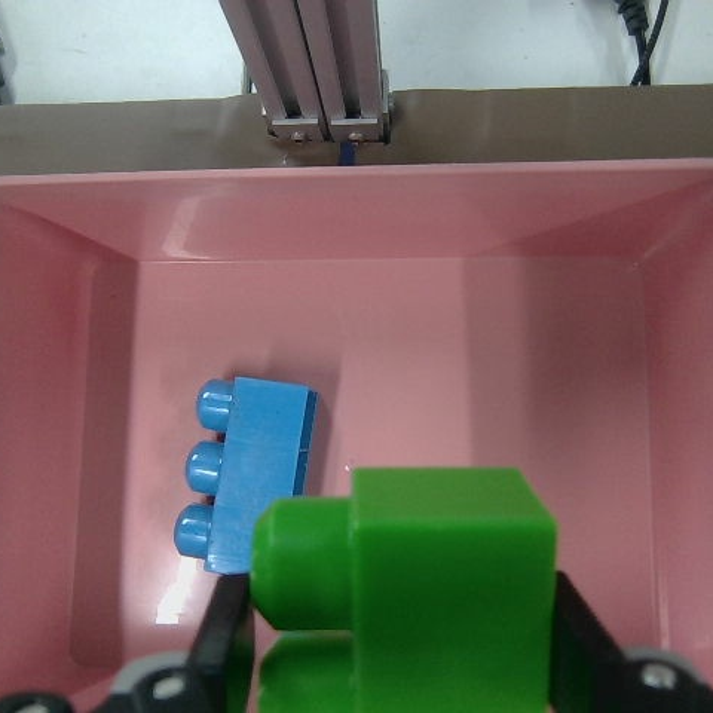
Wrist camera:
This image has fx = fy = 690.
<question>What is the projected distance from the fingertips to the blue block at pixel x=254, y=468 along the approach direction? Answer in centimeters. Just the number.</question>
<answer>17.4</answer>
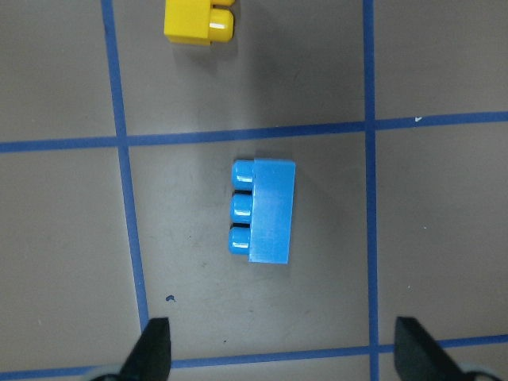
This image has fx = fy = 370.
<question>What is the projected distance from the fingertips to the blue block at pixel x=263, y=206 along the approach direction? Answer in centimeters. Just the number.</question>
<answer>17.9</answer>
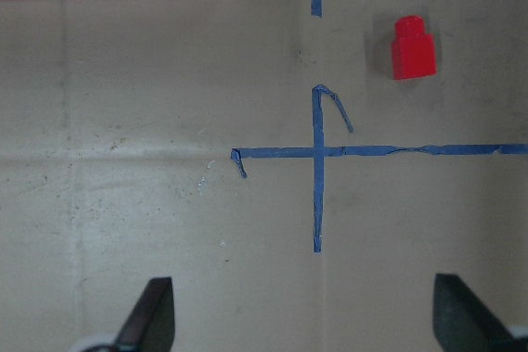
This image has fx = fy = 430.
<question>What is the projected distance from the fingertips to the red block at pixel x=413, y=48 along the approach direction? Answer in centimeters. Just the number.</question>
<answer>24.7</answer>
